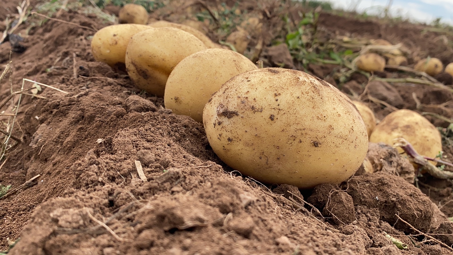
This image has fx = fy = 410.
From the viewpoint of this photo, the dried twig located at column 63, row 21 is 50.7 centimetres away.
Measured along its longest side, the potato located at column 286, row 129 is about 9.8 centimetres.
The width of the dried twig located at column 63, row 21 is 0.3 centimetres.
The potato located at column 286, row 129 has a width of 6.6 centimetres.
